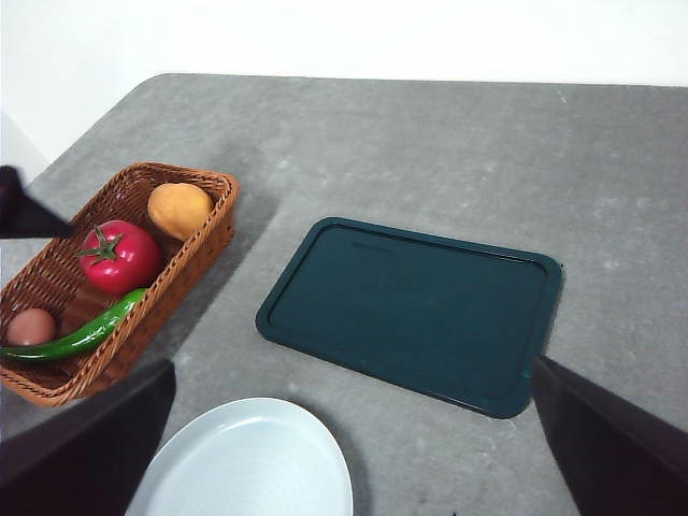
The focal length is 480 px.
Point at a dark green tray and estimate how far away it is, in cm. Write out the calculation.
Pixel: (441, 317)
Opposite edges: (291, 261), (544, 344)
Size in pixels = sqrt((544 - 291)^2 + (344 - 261)^2) = 266 px
Real size ≈ 26.7 cm
Distance = focal length * real size / size in pixels = 480 * 26.7 / 266 = 48.2 cm
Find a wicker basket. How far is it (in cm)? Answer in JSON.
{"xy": [51, 284], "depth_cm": 56.2}
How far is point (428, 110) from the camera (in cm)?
65.9
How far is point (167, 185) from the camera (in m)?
0.564
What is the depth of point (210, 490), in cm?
39.5
